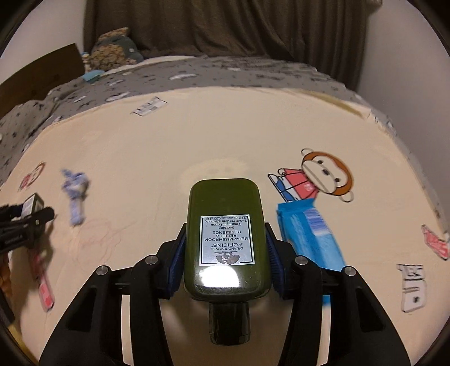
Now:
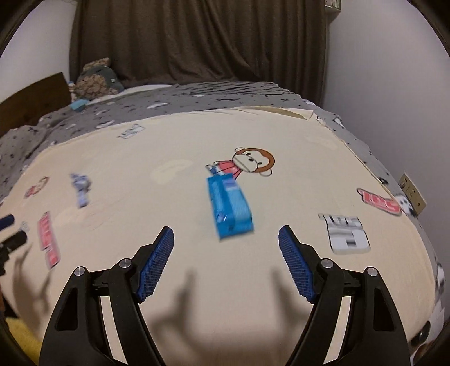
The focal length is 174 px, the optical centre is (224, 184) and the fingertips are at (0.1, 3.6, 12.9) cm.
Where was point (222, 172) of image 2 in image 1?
[295, 191]
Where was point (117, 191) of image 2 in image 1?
[128, 206]
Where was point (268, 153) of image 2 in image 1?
[342, 164]
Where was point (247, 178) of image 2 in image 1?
[328, 204]
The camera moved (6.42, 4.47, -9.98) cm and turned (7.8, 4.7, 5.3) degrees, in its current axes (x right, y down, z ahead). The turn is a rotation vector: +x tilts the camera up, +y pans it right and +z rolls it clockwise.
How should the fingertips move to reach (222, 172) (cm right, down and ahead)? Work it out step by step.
Match in image 1: (295, 191)
Lens distortion: small
Corrected for the turn = (295, 191) rotated by (-7.8, -4.7, -5.3) degrees = (281, 209)
Disparity in x = 281 - 222 = 59 px
Pixels from centre = 281 - 224 = 57 px
Depth = (focal length * move right - pixels from centre * move ahead) / disparity = (174 * 6.42 - 57 * (-9.98)) / 59 = (1117.08 - (-568.86)) / 59 = 1685.94 / 59 = 28.6 cm
Right of the camera = (x - centre x) * depth / focal length = (222 - 224) * 28.6 / 174 = -0.3 cm
Down from the camera = (y - centre y) * depth / focal length = (172 - 184) * 28.6 / 174 = -2.0 cm
Offset = (right, down, depth) - fingertips = (-0.3, -2.0, 28.6) - (0.1, 3.6, 12.9) = (-0.4, -5.6, 15.7) cm
Would closing now pinch that exact spot? no
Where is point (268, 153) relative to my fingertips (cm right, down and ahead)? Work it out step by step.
Match in image 1: (342, 164)
Lens distortion: too large to triangulate
Depth ≈ 32.1 cm
Right of the camera ≈ 8.4 cm
Down from the camera ≈ -6.1 cm
Offset = (right, down, depth) - fingertips = (8.4, -6.1, 32.1) - (0.1, 3.6, 12.9) = (8.3, -9.7, 19.2) cm
Would closing now pinch that exact spot? no
